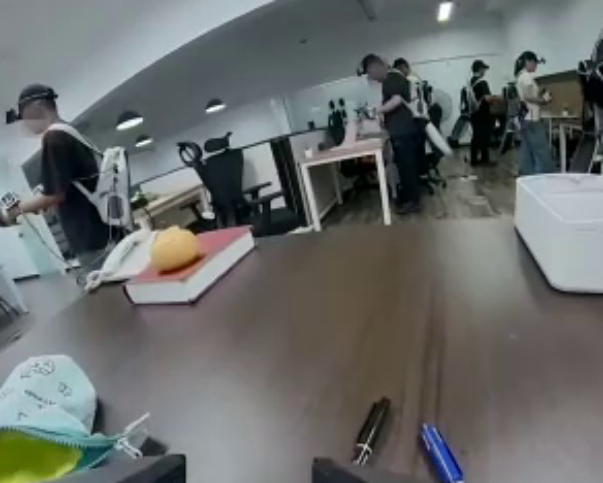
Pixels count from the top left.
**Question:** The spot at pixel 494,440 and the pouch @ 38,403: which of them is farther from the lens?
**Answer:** the pouch @ 38,403

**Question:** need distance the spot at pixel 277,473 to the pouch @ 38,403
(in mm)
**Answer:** 247 millimetres

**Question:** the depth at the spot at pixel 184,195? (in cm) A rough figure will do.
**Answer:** 291 centimetres

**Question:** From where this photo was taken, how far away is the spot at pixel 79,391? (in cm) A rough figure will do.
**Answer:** 26 centimetres

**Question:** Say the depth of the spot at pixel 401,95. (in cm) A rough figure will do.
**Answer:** 308 centimetres

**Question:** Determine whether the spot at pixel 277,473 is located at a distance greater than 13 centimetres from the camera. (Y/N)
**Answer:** Y

